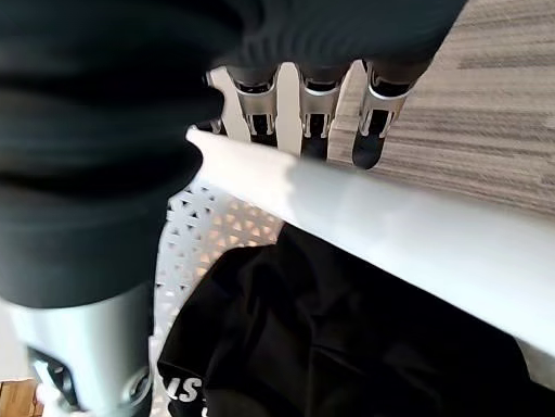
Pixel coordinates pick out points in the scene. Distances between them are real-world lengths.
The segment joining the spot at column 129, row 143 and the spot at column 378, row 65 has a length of 78 millimetres.
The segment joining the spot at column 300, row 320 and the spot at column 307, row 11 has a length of 117 millimetres.
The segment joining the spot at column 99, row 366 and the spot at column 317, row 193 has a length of 72 millimetres.
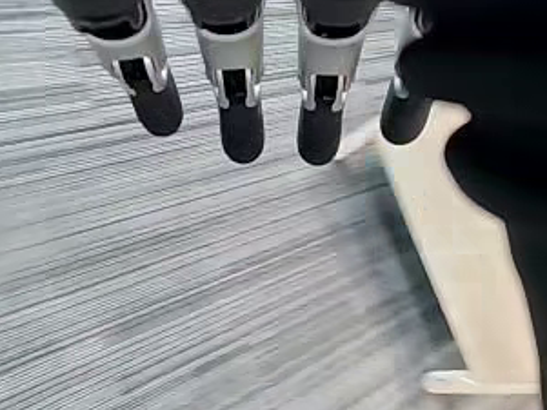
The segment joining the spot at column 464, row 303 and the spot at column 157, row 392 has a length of 401 millimetres.
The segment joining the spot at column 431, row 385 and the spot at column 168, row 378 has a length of 396 millimetres.
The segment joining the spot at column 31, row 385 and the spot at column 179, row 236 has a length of 215 millimetres.
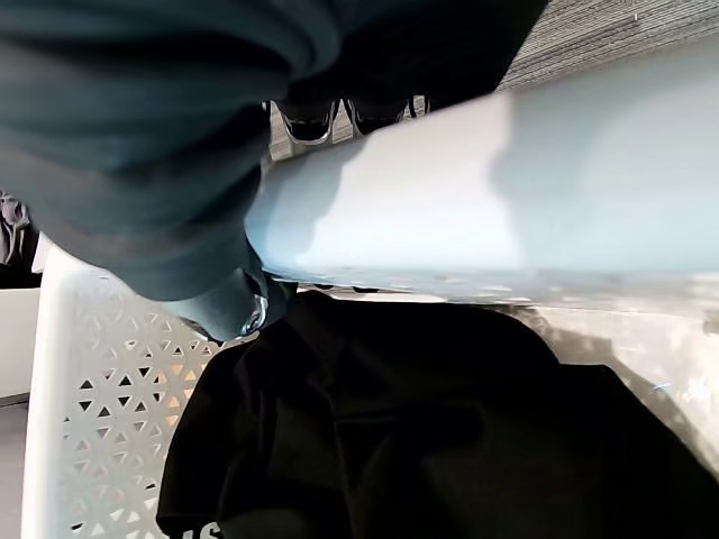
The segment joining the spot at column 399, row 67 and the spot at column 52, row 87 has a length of 57 millimetres.
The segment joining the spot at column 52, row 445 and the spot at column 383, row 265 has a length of 183 millimetres.
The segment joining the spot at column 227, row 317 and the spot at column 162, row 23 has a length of 62 millimetres.
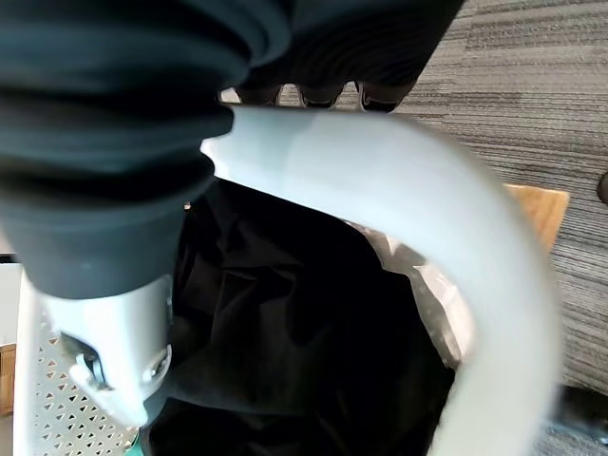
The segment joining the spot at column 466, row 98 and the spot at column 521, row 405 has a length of 601 millimetres.
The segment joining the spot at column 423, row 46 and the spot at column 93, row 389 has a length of 113 millimetres.
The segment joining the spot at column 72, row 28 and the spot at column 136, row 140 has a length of 14 millimetres.
